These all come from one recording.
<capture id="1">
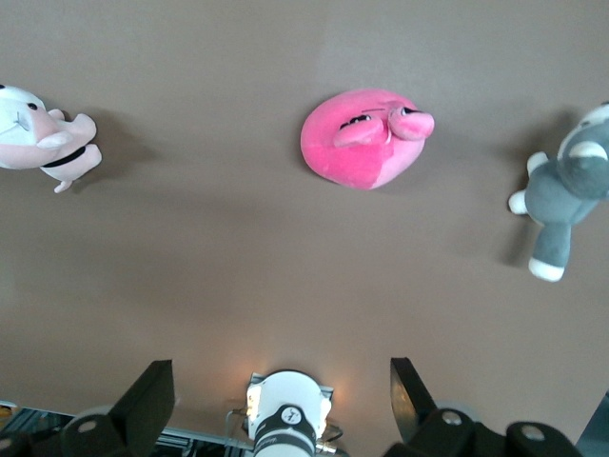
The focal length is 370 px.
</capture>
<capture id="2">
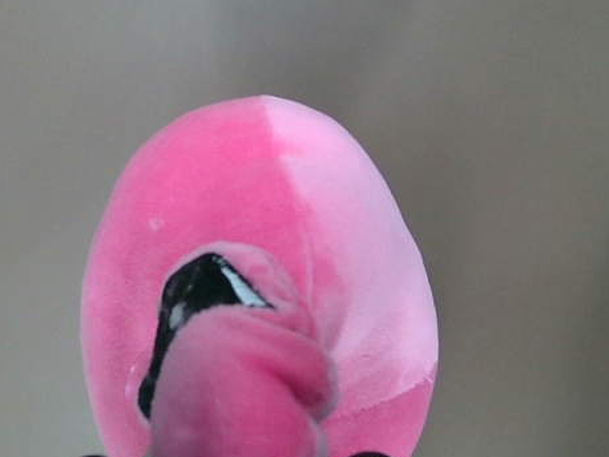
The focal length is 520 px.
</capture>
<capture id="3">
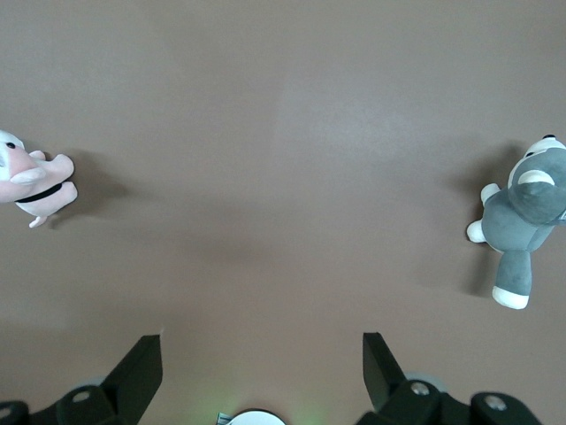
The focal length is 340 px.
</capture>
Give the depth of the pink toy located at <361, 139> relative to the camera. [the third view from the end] ~44.7 centimeters.
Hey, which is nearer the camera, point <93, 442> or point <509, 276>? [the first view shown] Point <93, 442>.
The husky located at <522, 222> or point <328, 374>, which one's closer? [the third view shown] The husky located at <522, 222>.
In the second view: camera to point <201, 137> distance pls ~18.5 centimeters.
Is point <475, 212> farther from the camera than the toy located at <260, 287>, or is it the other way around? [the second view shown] Point <475, 212>.
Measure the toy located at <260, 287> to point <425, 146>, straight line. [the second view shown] ~37.7 centimeters.
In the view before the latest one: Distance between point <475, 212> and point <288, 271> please ~40.4 centimeters.
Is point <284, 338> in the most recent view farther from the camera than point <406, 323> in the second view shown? Yes.
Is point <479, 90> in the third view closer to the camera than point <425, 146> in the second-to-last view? No.
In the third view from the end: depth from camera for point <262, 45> ~59.4 centimeters.
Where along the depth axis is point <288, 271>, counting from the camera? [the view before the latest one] ~14.9 centimeters.
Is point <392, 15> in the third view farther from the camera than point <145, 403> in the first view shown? Yes.
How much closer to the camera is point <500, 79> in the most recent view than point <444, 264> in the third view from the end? 11.6 centimeters.
